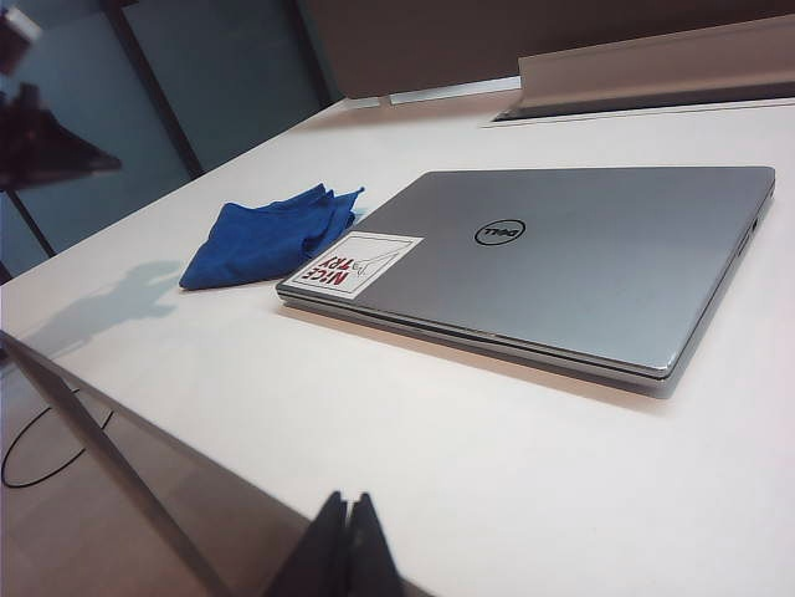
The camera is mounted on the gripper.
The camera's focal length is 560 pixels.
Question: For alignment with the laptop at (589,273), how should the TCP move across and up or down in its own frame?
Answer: 12.2 cm to the right / 9.4 cm down

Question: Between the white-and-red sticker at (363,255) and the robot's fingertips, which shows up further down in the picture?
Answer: the robot's fingertips

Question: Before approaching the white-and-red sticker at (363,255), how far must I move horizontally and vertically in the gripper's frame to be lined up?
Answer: 3.4 cm to the left / 14.1 cm down

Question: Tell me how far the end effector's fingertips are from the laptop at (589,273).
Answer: about 29.9 cm

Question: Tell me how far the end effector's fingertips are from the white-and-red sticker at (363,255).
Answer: about 39.5 cm

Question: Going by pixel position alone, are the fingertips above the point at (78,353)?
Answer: no

